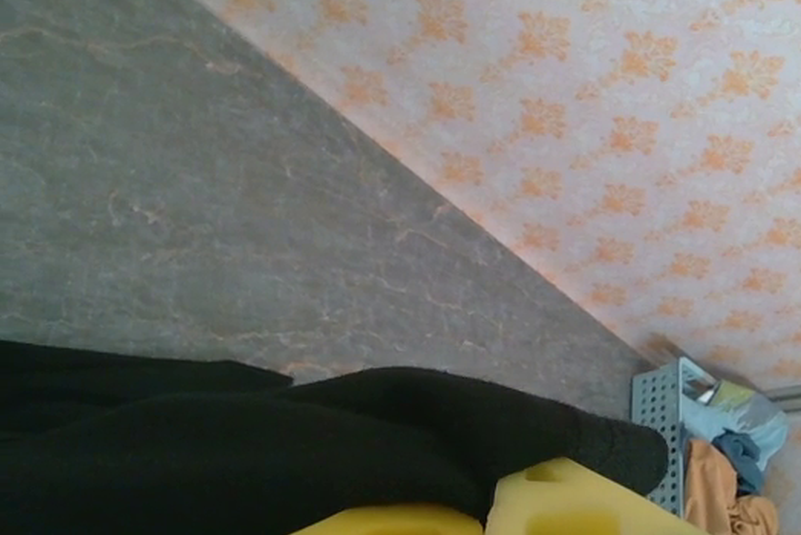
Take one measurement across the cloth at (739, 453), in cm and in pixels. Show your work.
Actual size ≈ 8.9 cm
Edge pixels: (729, 432), (758, 493)
Size in the image = √((758 - 729)² + (493 - 432)²) = 68 px
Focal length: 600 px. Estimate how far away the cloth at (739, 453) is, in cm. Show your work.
Distance from the camera = focal length × actual size / size in the image = 600 × 8.9 / 68 = 78.5 cm
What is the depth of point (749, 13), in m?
0.49
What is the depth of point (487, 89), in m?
0.60
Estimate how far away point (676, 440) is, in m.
0.76
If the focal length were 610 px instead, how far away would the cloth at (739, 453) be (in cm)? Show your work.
Distance from the camera = focal length × actual size / size in the image = 610 × 8.9 / 68 = 79.8 cm
